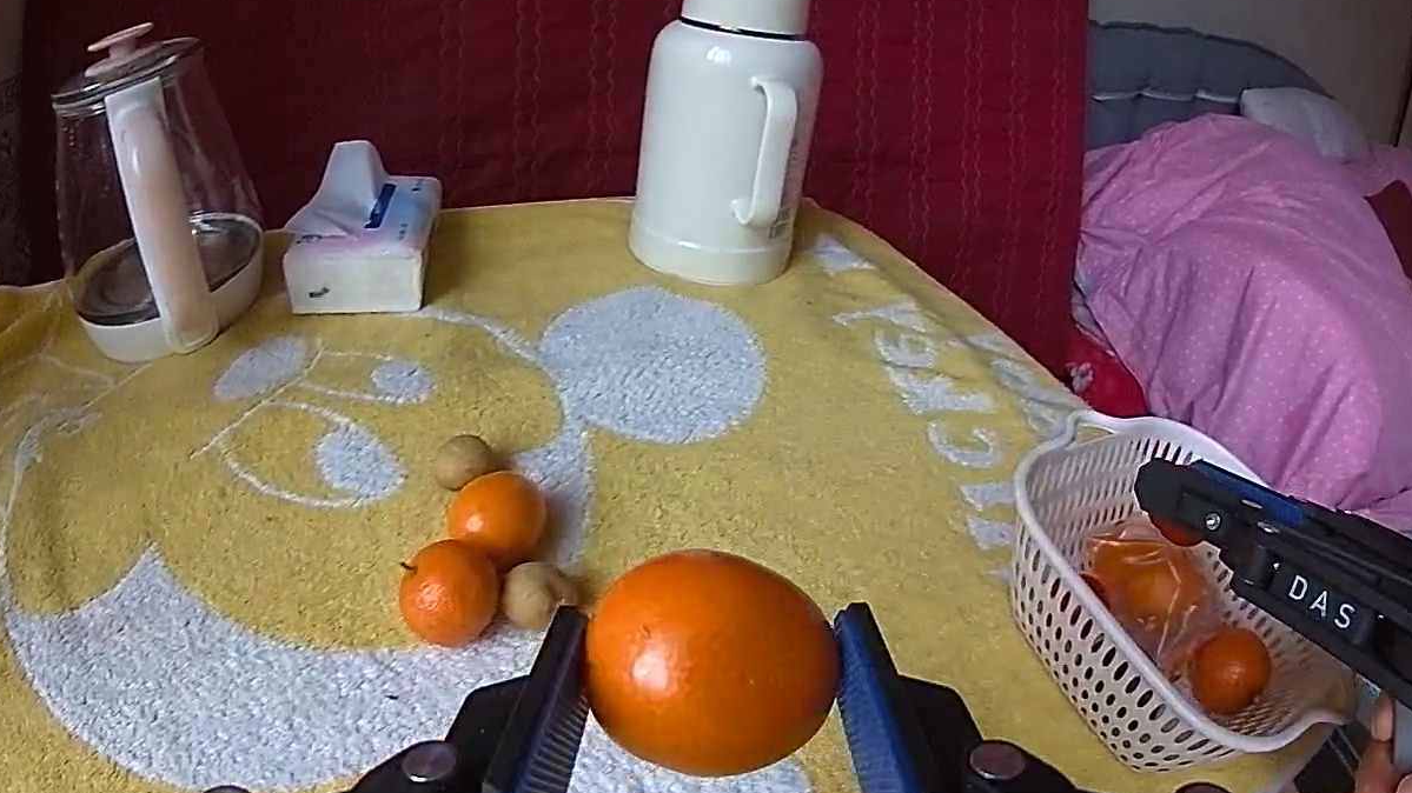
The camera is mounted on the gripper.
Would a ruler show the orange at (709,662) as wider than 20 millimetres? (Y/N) Y.
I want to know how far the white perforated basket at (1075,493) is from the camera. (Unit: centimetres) The depth is 30.9 centimetres.
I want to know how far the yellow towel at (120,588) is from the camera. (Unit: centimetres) The yellow towel at (120,588) sits about 23.8 centimetres away.
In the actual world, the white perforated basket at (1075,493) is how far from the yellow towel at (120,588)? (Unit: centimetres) approx 44.1 centimetres
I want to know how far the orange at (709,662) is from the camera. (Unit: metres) Somewhere near 0.097 metres.
